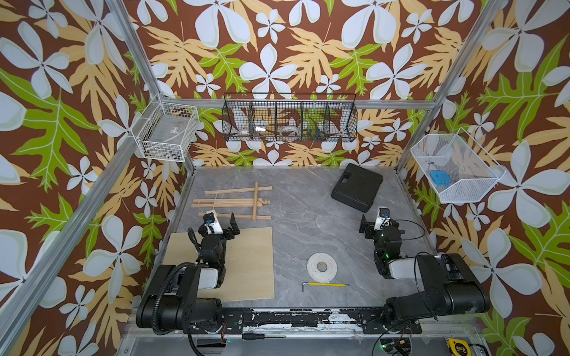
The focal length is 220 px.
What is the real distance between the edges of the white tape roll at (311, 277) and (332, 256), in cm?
12.3
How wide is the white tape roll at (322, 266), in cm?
11.3
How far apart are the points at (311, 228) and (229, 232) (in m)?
0.384
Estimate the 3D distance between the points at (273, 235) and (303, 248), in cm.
14.3
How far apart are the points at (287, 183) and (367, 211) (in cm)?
42.6
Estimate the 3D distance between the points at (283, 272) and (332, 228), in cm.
29.9
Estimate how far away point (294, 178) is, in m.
1.184
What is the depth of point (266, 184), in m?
1.161
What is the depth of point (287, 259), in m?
0.901
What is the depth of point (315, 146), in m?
1.160
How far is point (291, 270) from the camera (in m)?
0.877
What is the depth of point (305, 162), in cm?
124.7
